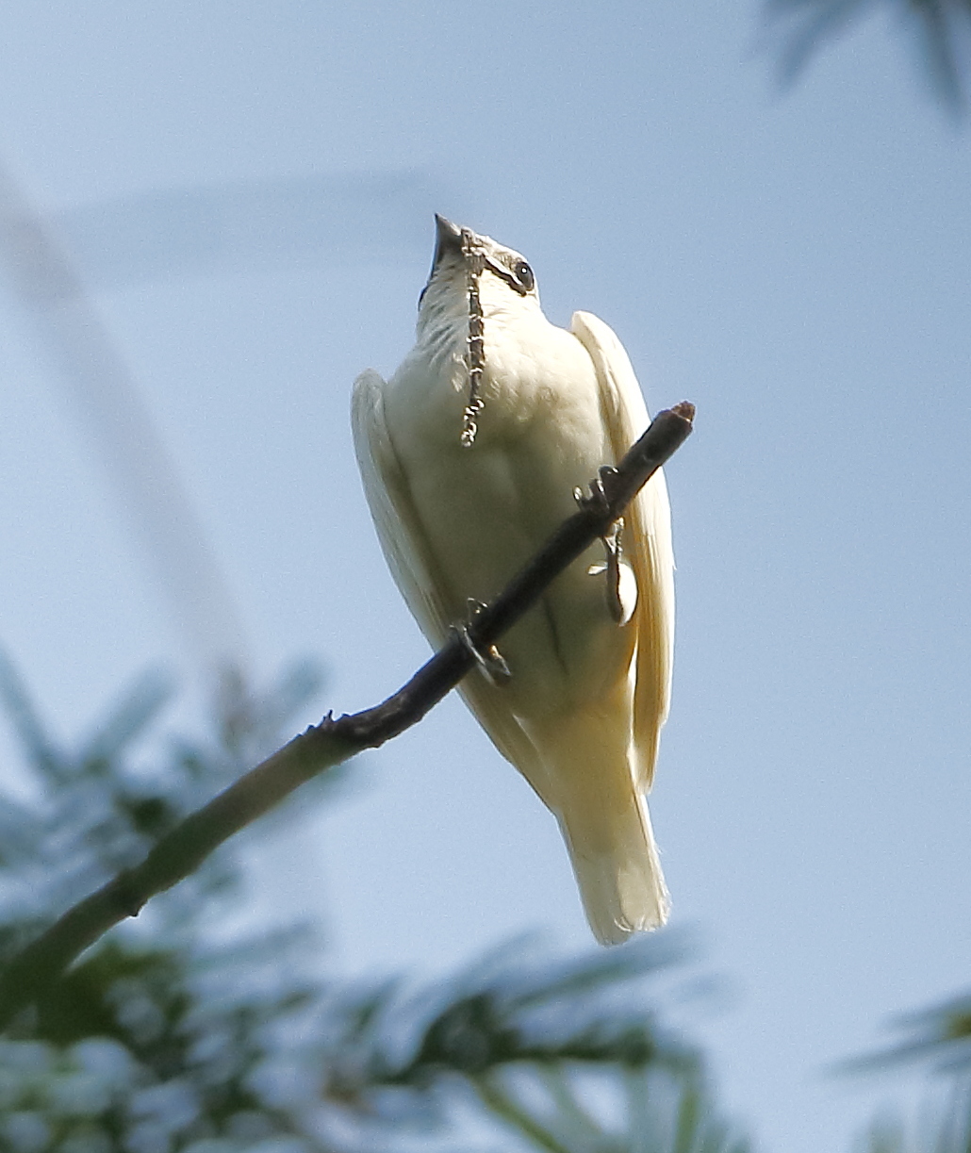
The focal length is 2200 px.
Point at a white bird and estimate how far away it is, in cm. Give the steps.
Position in the image: (501, 517)
Endpoints: (438, 217), (634, 926)
Size in the image = √((634 - 438)² + (926 - 217)²) = 736 px
True size ≈ 25.0 cm
Depth = focal length × true size / size in the image = 2200 × 25.0 / 736 = 74.7 cm
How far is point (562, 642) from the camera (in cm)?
74.2
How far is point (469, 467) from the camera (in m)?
0.723
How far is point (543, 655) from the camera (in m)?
0.745
